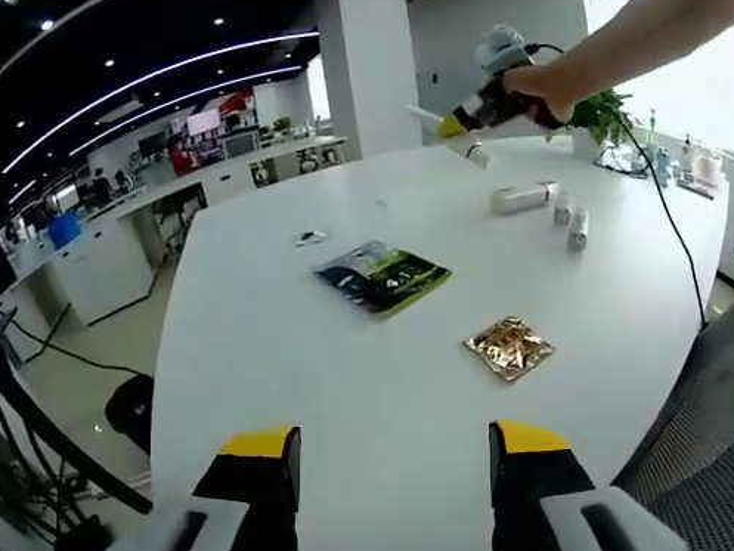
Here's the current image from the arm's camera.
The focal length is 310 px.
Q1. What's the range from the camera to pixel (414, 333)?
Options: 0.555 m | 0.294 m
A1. 0.294 m

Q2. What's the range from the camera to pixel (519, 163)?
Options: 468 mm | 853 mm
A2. 853 mm

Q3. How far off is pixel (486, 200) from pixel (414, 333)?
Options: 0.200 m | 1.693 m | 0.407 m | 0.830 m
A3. 0.407 m

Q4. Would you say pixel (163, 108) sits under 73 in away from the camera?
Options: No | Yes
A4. No

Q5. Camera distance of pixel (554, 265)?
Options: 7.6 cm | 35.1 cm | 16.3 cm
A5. 35.1 cm

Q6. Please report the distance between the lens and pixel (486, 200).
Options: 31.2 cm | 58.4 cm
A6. 58.4 cm

